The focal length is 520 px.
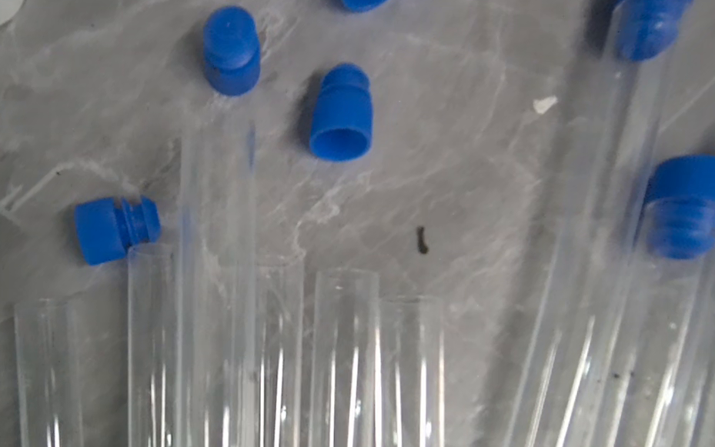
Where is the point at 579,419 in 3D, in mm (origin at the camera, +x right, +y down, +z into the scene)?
(53, 46, 140)

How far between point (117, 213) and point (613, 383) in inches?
5.11

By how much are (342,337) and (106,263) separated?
0.066m

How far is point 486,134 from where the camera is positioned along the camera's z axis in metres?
0.154

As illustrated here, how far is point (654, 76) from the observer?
164mm

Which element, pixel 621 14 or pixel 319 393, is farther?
pixel 621 14

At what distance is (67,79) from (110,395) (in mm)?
86

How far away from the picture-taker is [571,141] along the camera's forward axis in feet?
0.513

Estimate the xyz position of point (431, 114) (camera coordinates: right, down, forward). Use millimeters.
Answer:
(18, -26, 153)

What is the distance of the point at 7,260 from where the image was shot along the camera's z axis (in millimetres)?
125

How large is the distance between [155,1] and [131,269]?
0.074 meters

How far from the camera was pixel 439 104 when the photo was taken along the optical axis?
15.4 centimetres

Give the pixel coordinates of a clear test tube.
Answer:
[215, 310]

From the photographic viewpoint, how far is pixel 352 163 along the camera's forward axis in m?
0.146

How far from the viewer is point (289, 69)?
0.150 meters

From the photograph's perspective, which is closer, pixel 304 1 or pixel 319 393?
pixel 319 393

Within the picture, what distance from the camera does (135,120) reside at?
14.0 centimetres

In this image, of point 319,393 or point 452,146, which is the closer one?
point 319,393
